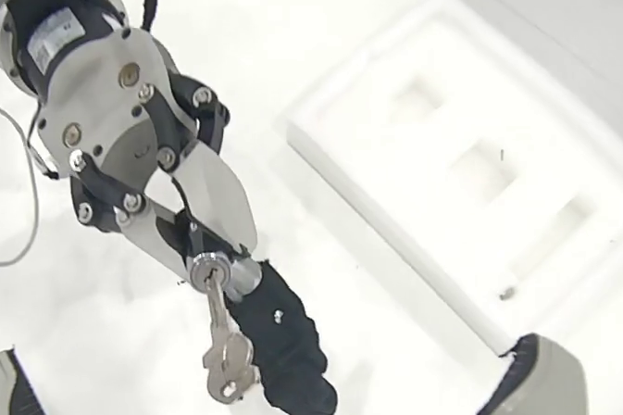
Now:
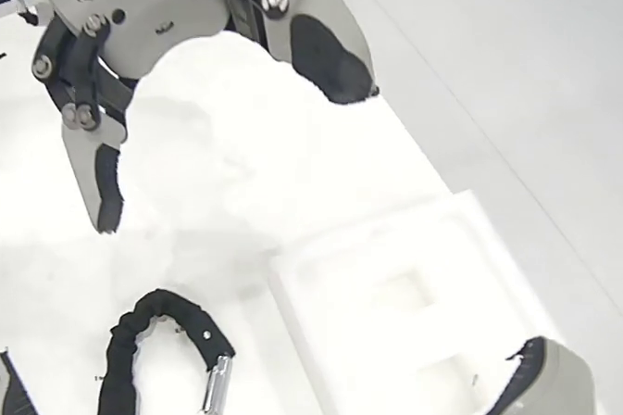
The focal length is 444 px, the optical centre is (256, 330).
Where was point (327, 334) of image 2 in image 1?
[361, 163]
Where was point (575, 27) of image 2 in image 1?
out of view
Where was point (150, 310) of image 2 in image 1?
hidden
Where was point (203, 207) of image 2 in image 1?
hidden
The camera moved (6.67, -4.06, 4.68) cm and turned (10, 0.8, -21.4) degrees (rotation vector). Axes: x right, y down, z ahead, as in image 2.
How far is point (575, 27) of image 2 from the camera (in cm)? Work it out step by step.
Same point in image 1: out of view, so can't triangulate
Depth: about 129.1 cm
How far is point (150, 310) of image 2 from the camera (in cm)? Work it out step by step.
Same point in image 1: hidden, so can't triangulate
Depth: about 39.5 cm
